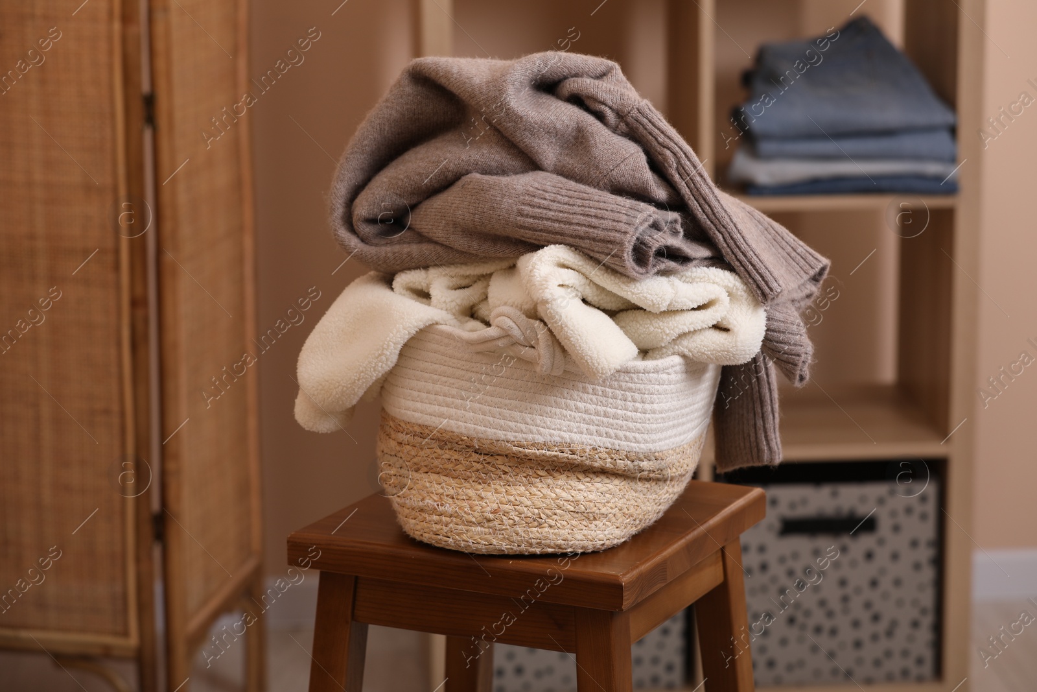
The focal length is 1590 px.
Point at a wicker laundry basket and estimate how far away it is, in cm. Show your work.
Pixel: (536, 447)
Endpoints: (378, 447), (701, 444)
Apparent span = sqrt((701 - 378)^2 + (447 - 444)^2) = 323 px
Physical span ≈ 26.2 cm
Distance from the camera = focal length * physical span / apparent span = 1590 * 26.2 / 323 = 129.0 cm
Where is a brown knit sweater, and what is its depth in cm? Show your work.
Pixel: (568, 193)
Endpoints: (376, 106), (803, 330)
Apparent span = sqrt((803 - 376)^2 + (330 - 106)^2) = 482 px
Physical span ≈ 39.7 cm
Distance from the camera = focal length * physical span / apparent span = 1590 * 39.7 / 482 = 131.0 cm
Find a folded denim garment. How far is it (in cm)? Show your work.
Pixel: (827, 169)
Endpoints: (727, 171), (953, 167)
Apparent span = sqrt((953 - 727)^2 + (171 - 167)^2) = 226 px
Physical span ≈ 30.9 cm
Distance from the camera = focal length * physical span / apparent span = 1590 * 30.9 / 226 = 217.4 cm
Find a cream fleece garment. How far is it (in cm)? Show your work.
Pixel: (524, 323)
Endpoints: (304, 344), (756, 303)
Apparent span = sqrt((756 - 304)^2 + (344 - 303)^2) = 454 px
Physical span ≈ 36.6 cm
Distance from the camera = focal length * physical span / apparent span = 1590 * 36.6 / 454 = 128.2 cm
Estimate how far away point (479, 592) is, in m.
1.288
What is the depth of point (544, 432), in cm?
127.2
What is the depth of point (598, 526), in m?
1.285
